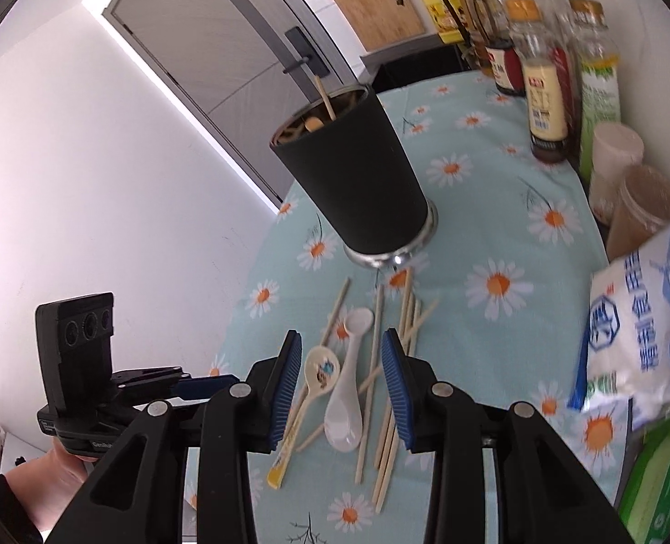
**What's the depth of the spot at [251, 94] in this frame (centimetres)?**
Approx. 115.8 centimetres

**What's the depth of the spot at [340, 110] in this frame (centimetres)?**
Approx. 24.9 centimetres

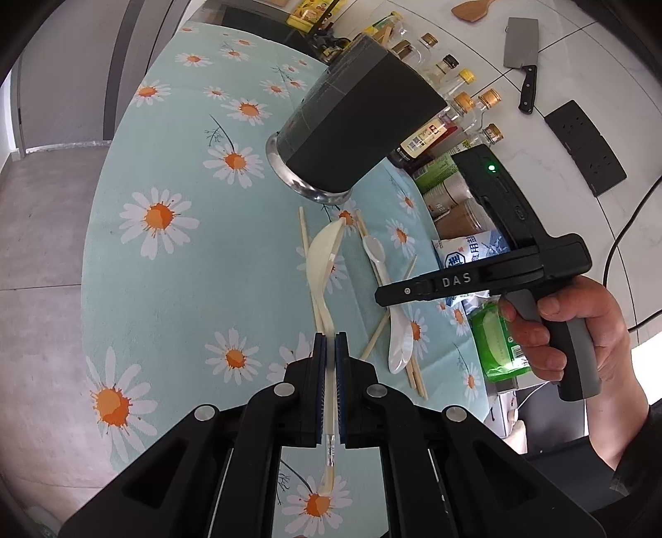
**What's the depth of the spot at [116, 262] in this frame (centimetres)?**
Approx. 12.2 centimetres

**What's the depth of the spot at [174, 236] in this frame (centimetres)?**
Approx. 15.5 centimetres

